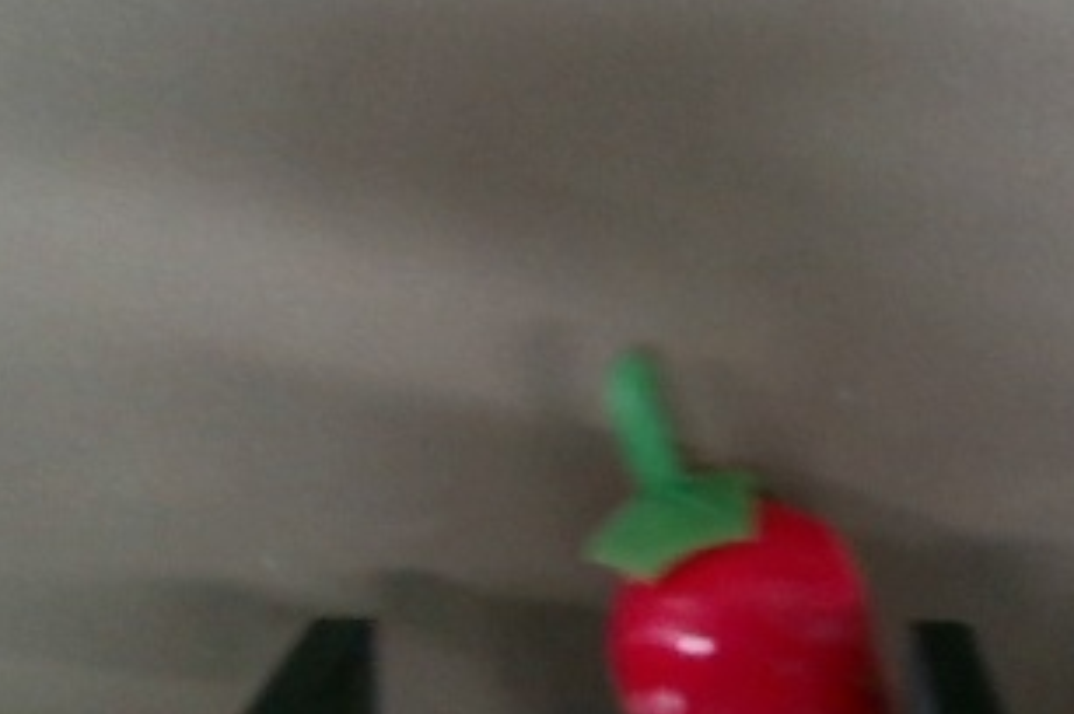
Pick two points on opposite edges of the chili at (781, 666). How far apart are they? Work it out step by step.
Physical span ≈ 2.9 cm
Edges: (623, 711), (876, 640)
Span in the image = √((876 − 623)² + (711 − 640)²) = 263 px
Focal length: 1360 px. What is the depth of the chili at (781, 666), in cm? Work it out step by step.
Depth = focal length × physical span / span in the image = 1360 × 2.9 / 263 = 15.0 cm
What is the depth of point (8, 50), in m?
0.14
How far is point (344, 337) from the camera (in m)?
0.15
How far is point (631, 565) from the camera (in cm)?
14.9
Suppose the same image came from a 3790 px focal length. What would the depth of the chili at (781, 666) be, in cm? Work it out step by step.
Depth = focal length × physical span / span in the image = 3790 × 2.9 / 263 = 41.8 cm
